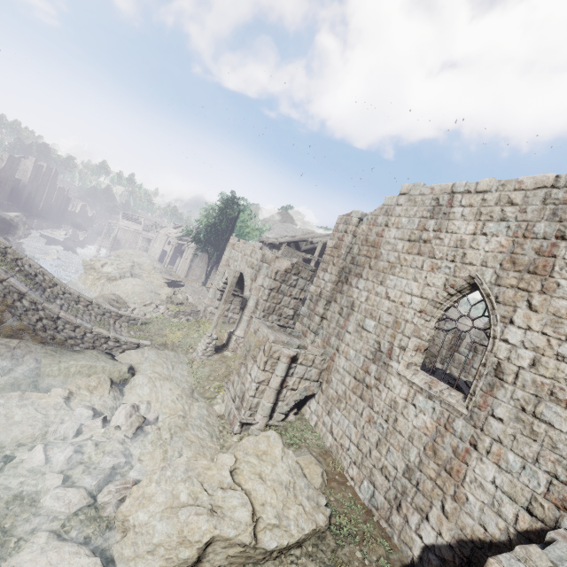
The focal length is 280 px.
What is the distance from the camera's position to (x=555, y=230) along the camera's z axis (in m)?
6.31

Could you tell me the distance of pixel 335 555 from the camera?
21.5 ft

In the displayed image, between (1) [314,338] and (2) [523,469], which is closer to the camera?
(2) [523,469]

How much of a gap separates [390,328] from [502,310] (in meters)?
3.11

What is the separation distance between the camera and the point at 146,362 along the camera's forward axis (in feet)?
42.1

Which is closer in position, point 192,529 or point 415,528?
point 192,529

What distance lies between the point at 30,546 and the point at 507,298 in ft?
37.6

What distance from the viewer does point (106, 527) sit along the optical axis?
6438mm

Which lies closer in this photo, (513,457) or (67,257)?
(513,457)

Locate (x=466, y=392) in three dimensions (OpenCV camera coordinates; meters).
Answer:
(7.16, 4.25, 11.10)

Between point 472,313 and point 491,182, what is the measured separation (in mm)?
69266

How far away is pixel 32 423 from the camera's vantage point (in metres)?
8.44

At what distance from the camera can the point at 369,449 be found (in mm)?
8359

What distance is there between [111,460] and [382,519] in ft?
24.6

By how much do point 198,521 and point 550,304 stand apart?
8.44 metres

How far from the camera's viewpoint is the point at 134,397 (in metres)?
10.9

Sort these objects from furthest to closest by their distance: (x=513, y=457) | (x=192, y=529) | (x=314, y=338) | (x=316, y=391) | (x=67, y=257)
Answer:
(x=67, y=257) > (x=314, y=338) > (x=316, y=391) > (x=513, y=457) > (x=192, y=529)

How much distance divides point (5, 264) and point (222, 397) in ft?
39.4

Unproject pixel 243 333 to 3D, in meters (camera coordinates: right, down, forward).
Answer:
(-2.28, 2.84, 16.06)

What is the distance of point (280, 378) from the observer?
389 inches

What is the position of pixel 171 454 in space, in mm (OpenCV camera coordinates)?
(-3301, 5050, 8352)

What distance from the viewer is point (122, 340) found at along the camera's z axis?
13.6m

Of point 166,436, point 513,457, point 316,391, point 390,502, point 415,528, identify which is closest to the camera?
point 513,457
